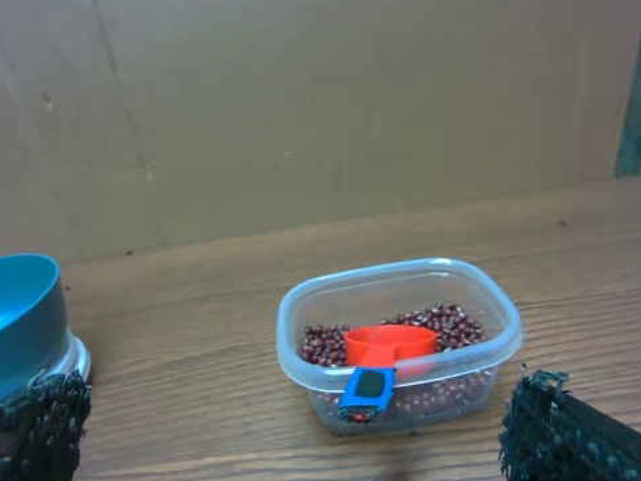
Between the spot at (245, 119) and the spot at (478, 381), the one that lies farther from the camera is the spot at (245, 119).
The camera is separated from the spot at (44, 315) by 32.3 centimeters.
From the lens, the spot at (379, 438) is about 29.7 centimeters away.
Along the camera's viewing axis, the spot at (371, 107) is 57.0 centimeters out.
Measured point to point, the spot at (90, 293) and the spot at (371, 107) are 43.3 centimeters apart.
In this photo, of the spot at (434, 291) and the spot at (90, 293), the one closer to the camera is the spot at (434, 291).
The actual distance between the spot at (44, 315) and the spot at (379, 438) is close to 26.6 centimeters.
